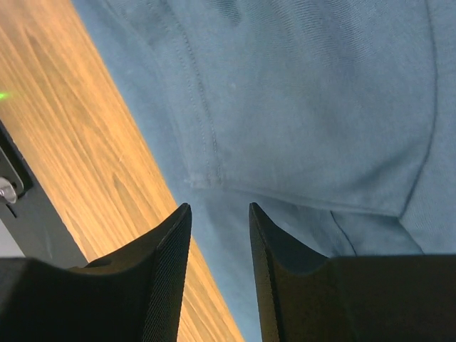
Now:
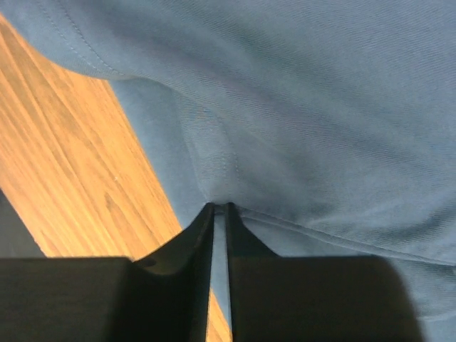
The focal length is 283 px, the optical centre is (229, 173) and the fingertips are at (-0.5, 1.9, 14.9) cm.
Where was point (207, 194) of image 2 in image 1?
[190, 170]
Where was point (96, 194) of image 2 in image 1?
[106, 175]
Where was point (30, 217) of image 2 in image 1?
[58, 200]
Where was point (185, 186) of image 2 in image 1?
[173, 161]
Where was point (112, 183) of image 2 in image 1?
[117, 164]
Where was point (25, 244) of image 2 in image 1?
[56, 225]
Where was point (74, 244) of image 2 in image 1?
[92, 222]
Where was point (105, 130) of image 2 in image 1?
[108, 117]
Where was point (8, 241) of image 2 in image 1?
[43, 223]
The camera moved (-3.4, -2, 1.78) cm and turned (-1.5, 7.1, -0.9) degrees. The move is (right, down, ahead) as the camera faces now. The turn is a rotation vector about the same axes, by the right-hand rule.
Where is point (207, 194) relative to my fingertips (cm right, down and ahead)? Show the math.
Same point in image 1: (190, 170)
Lens distortion: small
Corrected for the turn = (190, 170) rotated by (1.5, -7.1, 0.9) degrees = (154, 161)
Shift in x = 154 − 207 = -53 px
Pixels from centre = 154 − 229 = -75 px
Depth = (focal length × move right − pixels from centre × move ahead) ÷ shift = (283 × (-3.4) − (-75) × 1.78) ÷ (-53) = (-962.2 − (-133.5)) ÷ (-53) = -828.7 ÷ (-53) = 15.6 cm
Right of the camera = (x − centre x) × depth ÷ focal length = (207 − 229) × 15.6 ÷ 283 = -1.2 cm
Down from the camera = (y − centre y) × depth ÷ focal length = (194 − 173) × 15.6 ÷ 283 = 1.2 cm
From the fingertips = (right, down, depth) − fingertips = (-1.2, 1.2, 15.6) − (-0.5, 1.9, 14.9) = (-0.7, -0.7, 0.7) cm
Would closing now pinch that exact spot? maybe
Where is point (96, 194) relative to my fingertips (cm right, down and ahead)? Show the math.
Same point in image 1: (106, 175)
Lens distortion: small
Corrected for the turn = (106, 175) rotated by (1.5, -7.1, 0.9) degrees = (62, 165)
Shift in x = 62 − 96 = -34 px
Pixels from centre = 62 − 229 = -167 px
Depth = (focal length × move right − pixels from centre × move ahead) ÷ shift = (283 × (-3.4) − (-167) × 1.78) ÷ (-34) = (-962.2 − (-297.26)) ÷ (-34) = -664.94 ÷ (-34) = 19.6 cm
Right of the camera = (x − centre x) × depth ÷ focal length = (96 − 229) × 19.6 ÷ 283 = -9.2 cm
Down from the camera = (y − centre y) × depth ÷ focal length = (194 − 173) × 19.6 ÷ 283 = 1.5 cm
From the fingertips = (right, down, depth) − fingertips = (-9.2, 1.5, 19.6) − (-0.5, 1.9, 14.9) = (-8.7, -0.4, 4.7) cm
Would closing now pinch that exact spot? no
